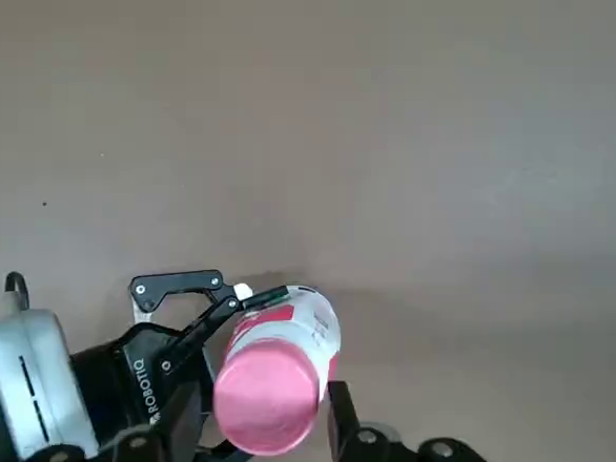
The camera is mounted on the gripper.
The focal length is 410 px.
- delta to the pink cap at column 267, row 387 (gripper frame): 0 centimeters to the right, 1 centimeter up, 1 centimeter back
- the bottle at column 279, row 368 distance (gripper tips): 2 centimeters
